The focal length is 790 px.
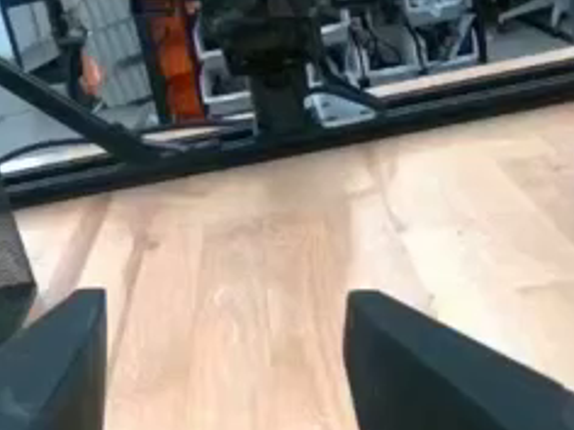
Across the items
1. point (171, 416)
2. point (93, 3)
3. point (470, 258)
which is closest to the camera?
point (171, 416)

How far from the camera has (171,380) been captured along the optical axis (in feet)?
1.409

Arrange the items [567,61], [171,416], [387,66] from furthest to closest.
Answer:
[387,66] → [567,61] → [171,416]

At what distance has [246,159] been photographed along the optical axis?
29.74 inches

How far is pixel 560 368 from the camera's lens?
397mm

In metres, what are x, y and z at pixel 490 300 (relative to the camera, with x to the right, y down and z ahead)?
(0.109, 0.046, 0.462)

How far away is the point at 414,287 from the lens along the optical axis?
0.489m

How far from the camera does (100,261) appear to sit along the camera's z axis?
60.0 centimetres

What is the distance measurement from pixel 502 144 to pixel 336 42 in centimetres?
171.8

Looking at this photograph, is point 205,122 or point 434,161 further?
point 205,122

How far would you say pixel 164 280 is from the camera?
554 millimetres

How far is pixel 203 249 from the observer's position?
0.594m

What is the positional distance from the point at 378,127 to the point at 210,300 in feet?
1.009

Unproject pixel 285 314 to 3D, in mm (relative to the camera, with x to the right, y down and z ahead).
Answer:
(-3, 59, 479)

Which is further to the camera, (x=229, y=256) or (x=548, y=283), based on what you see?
(x=229, y=256)

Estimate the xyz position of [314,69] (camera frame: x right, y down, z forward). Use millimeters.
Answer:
(24, -147, 805)

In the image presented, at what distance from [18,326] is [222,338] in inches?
5.89

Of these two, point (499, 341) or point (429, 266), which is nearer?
point (499, 341)

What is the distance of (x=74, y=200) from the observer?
0.753m

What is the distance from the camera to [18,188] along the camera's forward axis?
759mm

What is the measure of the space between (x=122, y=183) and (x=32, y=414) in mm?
707

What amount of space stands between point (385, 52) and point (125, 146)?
1.757 m

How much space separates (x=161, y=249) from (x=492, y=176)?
258 millimetres
